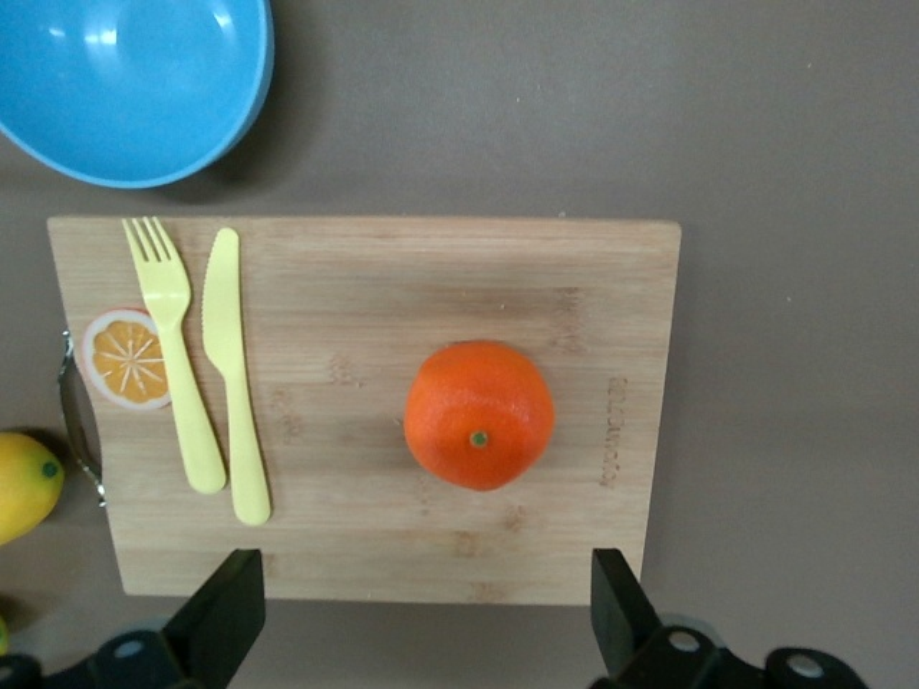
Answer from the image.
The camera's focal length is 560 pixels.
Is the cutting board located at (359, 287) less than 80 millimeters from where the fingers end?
no
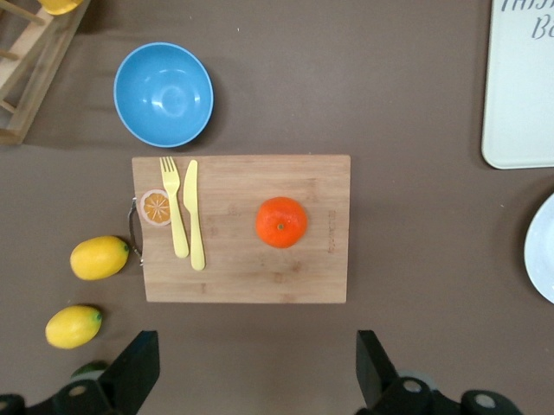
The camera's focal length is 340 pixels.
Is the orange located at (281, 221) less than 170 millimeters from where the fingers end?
no
